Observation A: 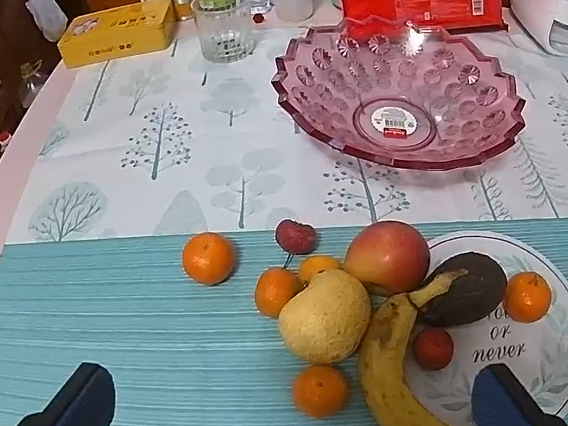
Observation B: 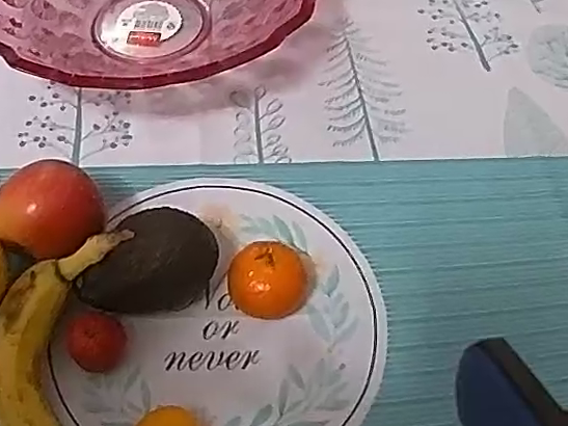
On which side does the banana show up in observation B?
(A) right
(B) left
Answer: B
